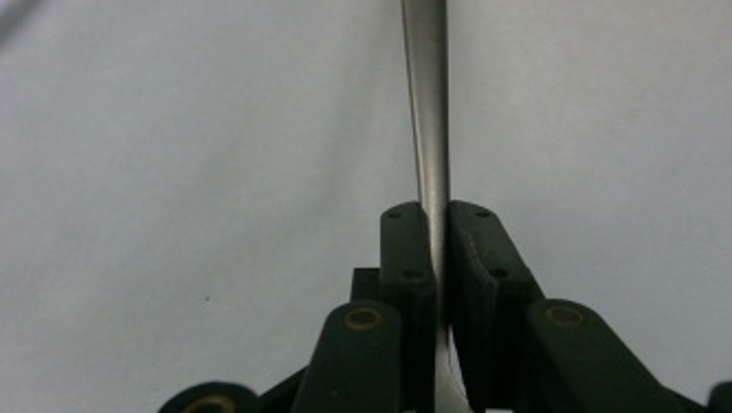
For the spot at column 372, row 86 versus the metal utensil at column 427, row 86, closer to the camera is the metal utensil at column 427, row 86.
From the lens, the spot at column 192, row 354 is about 5.5 inches away.
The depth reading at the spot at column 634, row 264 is 5.5 inches.
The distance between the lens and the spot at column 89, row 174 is 5.6 inches.
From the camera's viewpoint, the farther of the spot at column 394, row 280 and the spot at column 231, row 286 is the spot at column 231, row 286.
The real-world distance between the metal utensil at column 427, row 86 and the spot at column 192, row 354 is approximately 4.0 inches.
